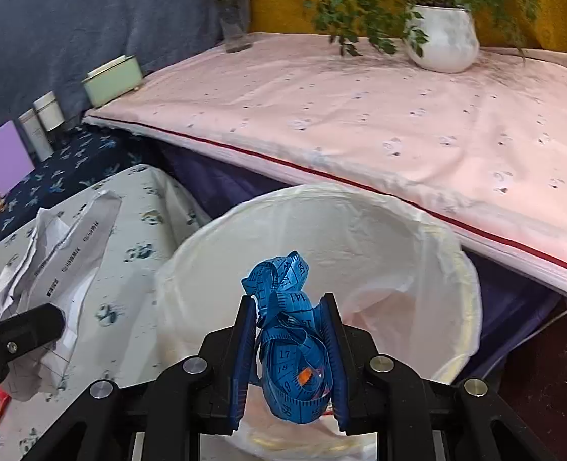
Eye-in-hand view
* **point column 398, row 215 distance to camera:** 27 centimeters
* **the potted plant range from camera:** 44 centimeters
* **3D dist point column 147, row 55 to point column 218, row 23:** 33 centimeters
